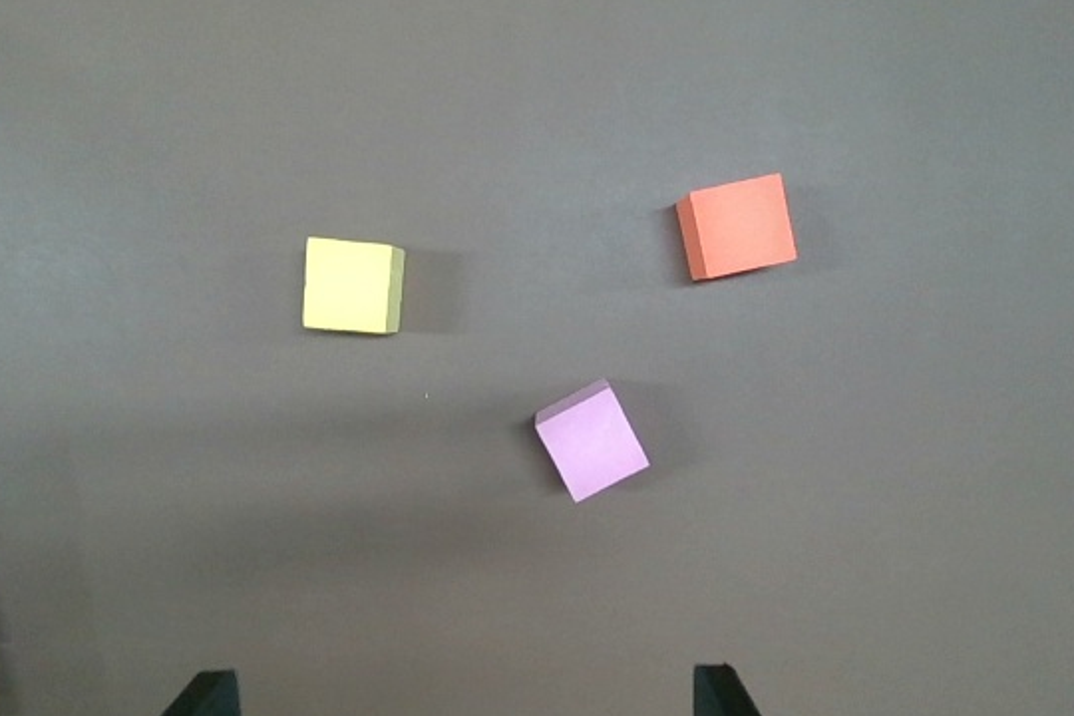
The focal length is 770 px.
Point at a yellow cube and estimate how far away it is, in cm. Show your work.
Pixel: (353, 279)
Endpoints: (349, 331), (356, 242)
Size in the image = √((356 − 349)² + (331 − 242)²) = 89 px
Real size ≈ 6.1 cm
Distance from the camera = focal length × real size ÷ size in the image = 770 × 6.1 ÷ 89 = 52.8 cm
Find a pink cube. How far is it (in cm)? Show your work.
Pixel: (587, 438)
Endpoints: (568, 398), (613, 485)
Size in the image = √((613 − 568)² + (485 − 398)²) = 98 px
Real size ≈ 6.8 cm
Distance from the camera = focal length × real size ÷ size in the image = 770 × 6.8 ÷ 98 = 53.4 cm
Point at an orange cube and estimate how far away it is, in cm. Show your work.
Pixel: (738, 229)
Endpoints: (685, 239), (788, 216)
Size in the image = √((788 − 685)² + (239 − 216)²) = 106 px
Real size ≈ 6.9 cm
Distance from the camera = focal length × real size ÷ size in the image = 770 × 6.9 ÷ 106 = 50.1 cm
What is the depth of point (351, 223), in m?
0.58
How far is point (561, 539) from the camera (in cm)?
60.8
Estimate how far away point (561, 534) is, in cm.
60.7
